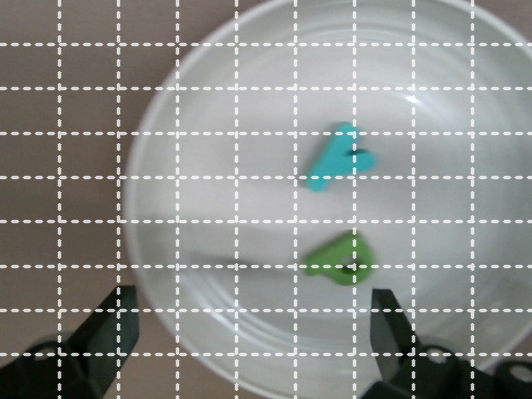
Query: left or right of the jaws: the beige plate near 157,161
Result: left
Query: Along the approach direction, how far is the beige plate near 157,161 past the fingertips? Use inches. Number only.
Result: 0.6
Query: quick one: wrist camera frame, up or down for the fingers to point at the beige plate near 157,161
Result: up
